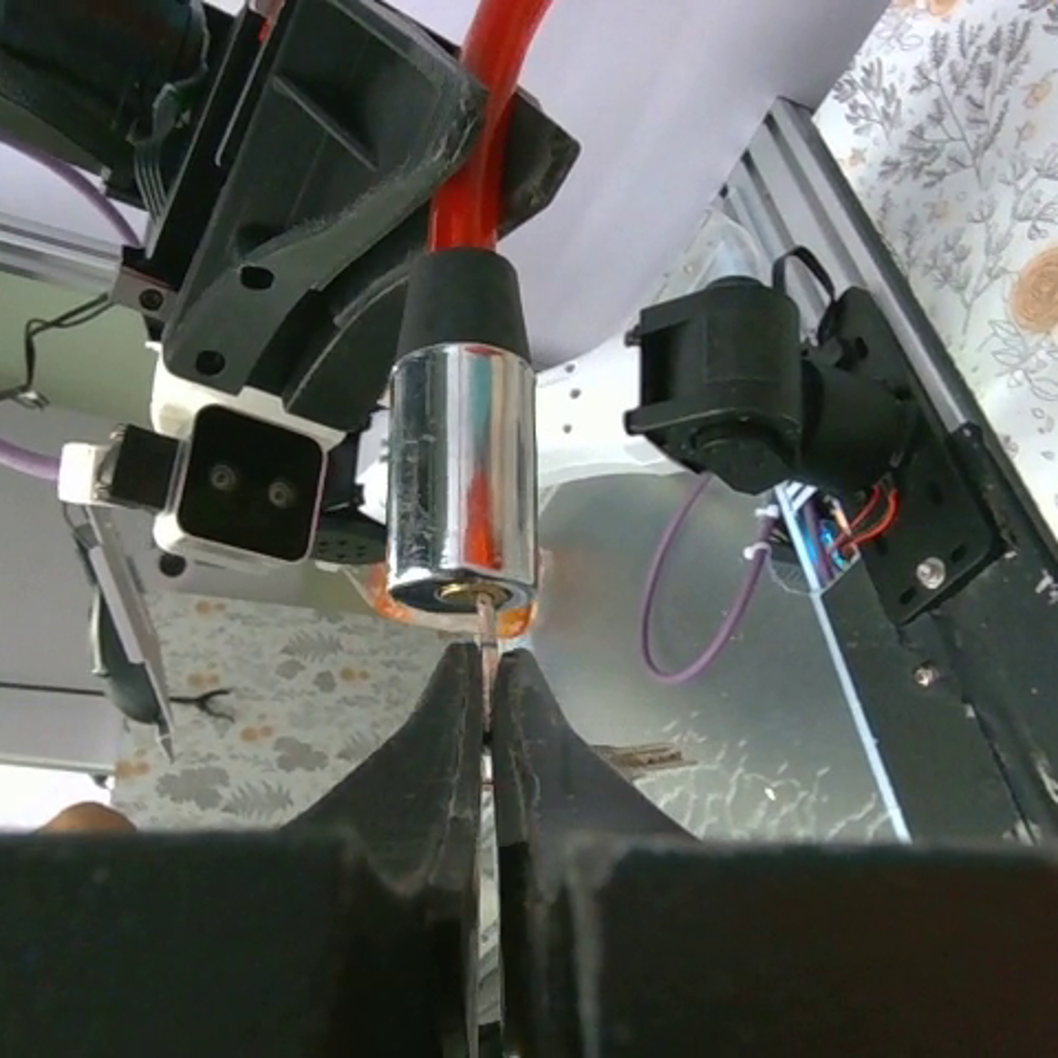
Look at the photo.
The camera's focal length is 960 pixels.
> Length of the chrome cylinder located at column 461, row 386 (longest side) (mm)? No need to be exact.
Best guess, 44 mm.
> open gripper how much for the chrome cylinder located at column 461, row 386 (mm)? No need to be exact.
About 24 mm.
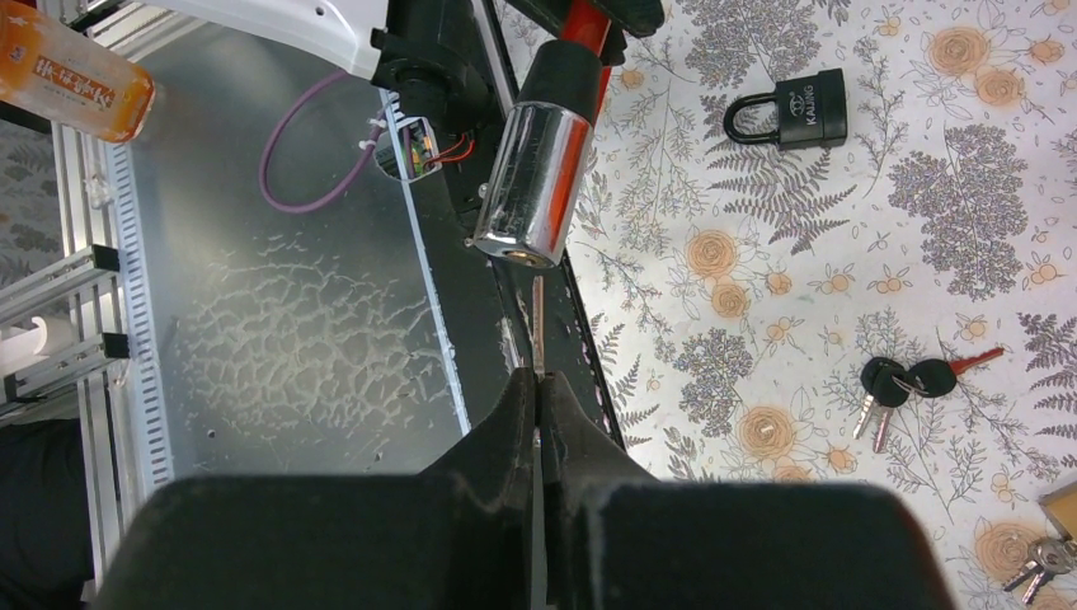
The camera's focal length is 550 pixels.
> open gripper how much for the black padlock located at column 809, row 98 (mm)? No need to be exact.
About 54 mm.
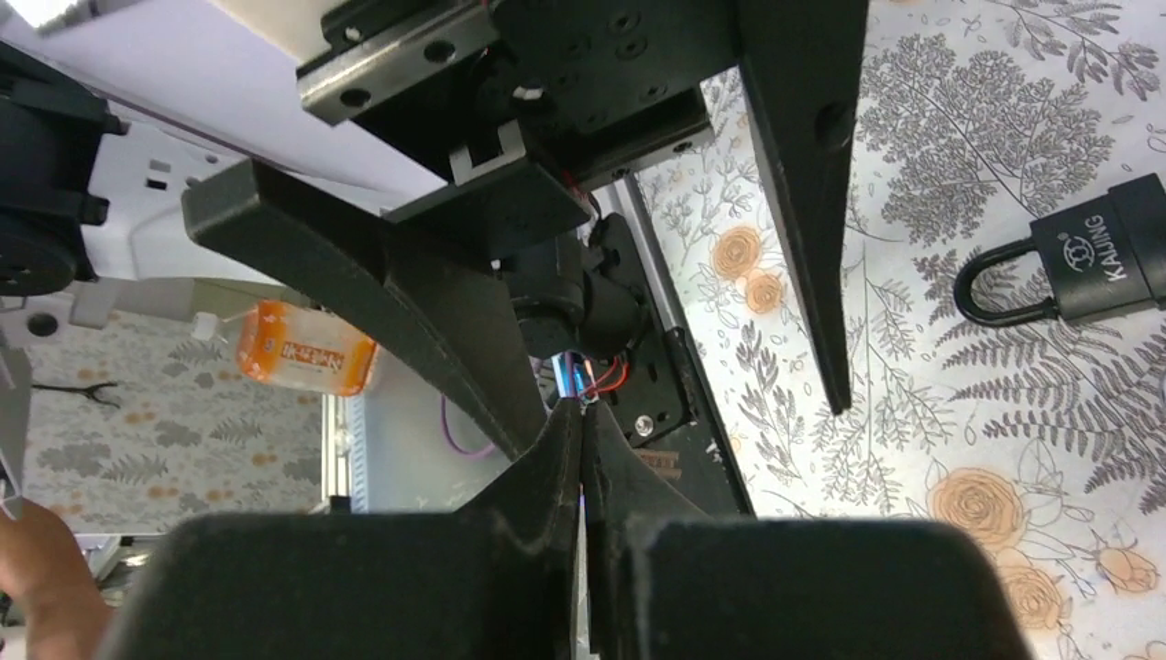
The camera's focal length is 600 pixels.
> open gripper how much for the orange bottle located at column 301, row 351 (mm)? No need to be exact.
About 93 mm.
